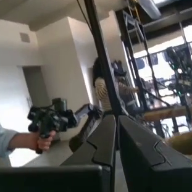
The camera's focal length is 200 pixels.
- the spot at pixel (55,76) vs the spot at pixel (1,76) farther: the spot at pixel (55,76)
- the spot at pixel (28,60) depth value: 5.09 meters
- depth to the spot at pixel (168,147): 0.07 meters
